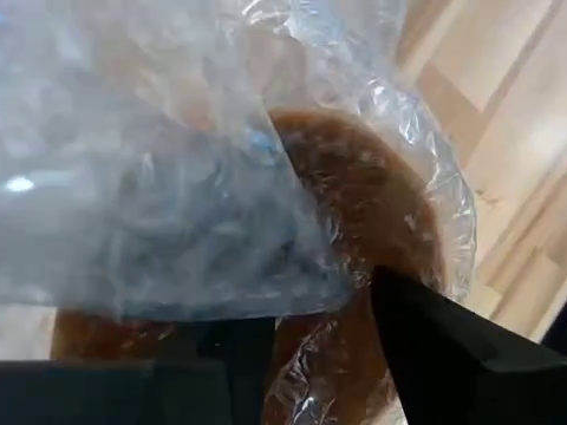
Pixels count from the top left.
The picture puts the spot at (384, 57) at a depth of 7.0 inches.
Of the spot at (554, 404) and the spot at (366, 45), the camera is closer to the spot at (554, 404).
The distance separating the spot at (274, 396) and the spot at (384, 276) is roughly 1.7 inches.
The distance from the camera to the spot at (384, 276) is 3.8 inches.
Between the spot at (274, 396) and the spot at (24, 132), the one lying at greater depth is the spot at (24, 132).
